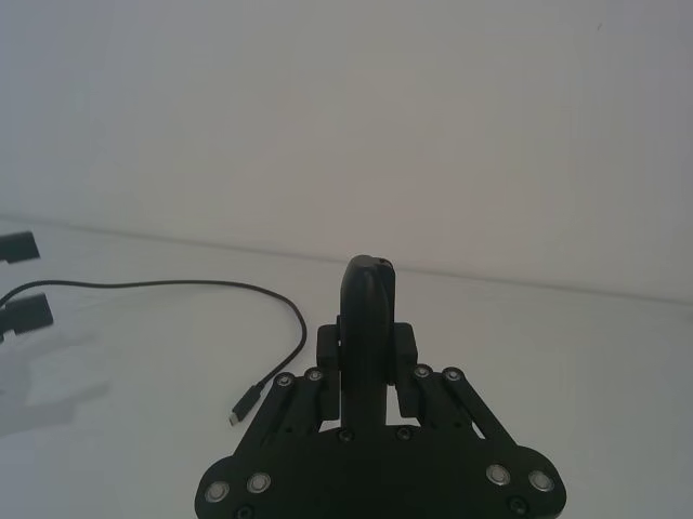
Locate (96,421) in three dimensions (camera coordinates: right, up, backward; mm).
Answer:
(-186, -120, -312)

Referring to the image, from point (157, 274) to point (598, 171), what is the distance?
0.52 meters

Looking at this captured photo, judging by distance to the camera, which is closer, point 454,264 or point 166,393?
point 166,393

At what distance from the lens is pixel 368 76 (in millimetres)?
456

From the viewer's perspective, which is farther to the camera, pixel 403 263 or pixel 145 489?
pixel 403 263

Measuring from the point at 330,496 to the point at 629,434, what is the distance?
298mm

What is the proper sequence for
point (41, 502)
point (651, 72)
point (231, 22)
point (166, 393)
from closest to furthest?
point (41, 502), point (166, 393), point (651, 72), point (231, 22)

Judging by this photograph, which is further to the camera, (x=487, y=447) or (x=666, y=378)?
(x=666, y=378)

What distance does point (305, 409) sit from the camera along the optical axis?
0.440ft

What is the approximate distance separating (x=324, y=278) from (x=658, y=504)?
1.182 ft

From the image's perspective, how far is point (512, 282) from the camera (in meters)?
0.51

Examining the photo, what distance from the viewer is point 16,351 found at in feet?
1.24

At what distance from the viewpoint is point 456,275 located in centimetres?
54.8

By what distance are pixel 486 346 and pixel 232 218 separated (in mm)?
372

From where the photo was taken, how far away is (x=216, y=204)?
0.58m

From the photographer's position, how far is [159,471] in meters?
0.28

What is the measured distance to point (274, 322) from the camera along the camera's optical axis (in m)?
0.43

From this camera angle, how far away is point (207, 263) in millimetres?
544

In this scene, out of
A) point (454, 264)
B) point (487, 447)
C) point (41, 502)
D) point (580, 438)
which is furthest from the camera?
point (454, 264)

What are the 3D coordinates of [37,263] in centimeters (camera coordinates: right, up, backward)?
(-39.6, -0.5, -53.7)

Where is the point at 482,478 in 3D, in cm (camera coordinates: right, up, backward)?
(3.2, -5.2, -10.0)

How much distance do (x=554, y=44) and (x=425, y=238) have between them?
24.5cm

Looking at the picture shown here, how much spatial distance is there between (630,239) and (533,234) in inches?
4.10
